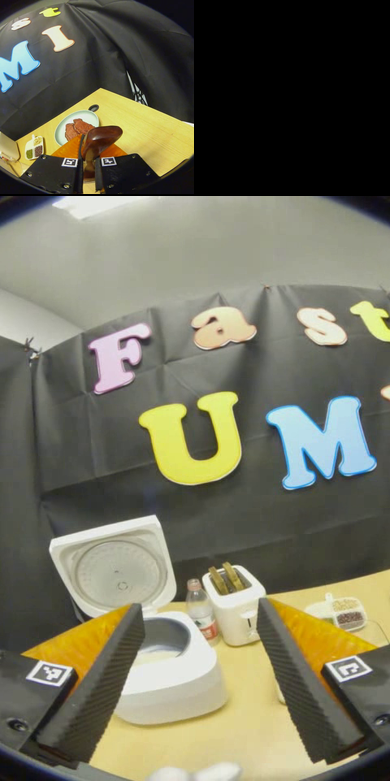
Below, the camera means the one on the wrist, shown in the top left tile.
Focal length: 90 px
From the look of it, the plate at pixel column 87, row 116 is 356 millimetres from the camera.
From the look of it, the spoon bowl at pixel column 101, row 138 is 60 millimetres from the camera.
From the look of it, pixel column 97, row 98 is 477 millimetres from the camera.
